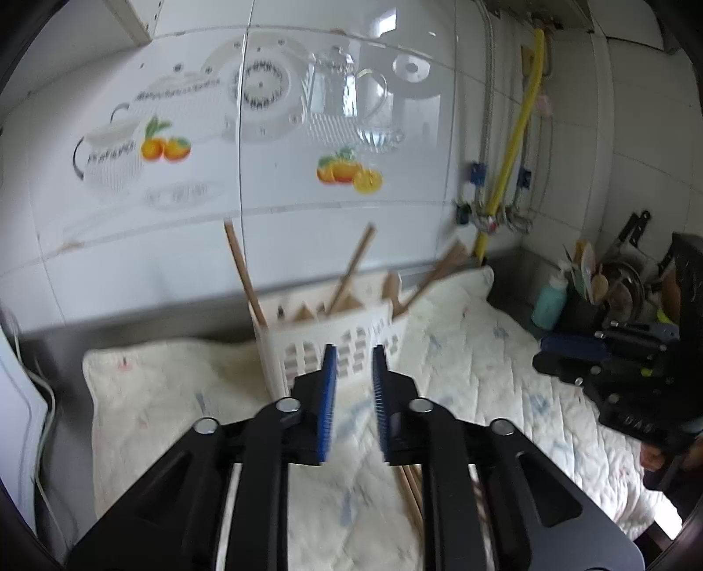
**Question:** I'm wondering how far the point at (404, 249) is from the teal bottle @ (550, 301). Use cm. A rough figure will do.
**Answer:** Approximately 35 cm.

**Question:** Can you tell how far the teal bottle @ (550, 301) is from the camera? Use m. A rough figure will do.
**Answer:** Approximately 0.47 m.

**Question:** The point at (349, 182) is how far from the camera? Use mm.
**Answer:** Approximately 351 mm.

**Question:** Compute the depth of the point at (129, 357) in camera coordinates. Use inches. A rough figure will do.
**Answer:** Approximately 10 in.

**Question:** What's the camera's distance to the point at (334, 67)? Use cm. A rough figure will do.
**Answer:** Approximately 26 cm.

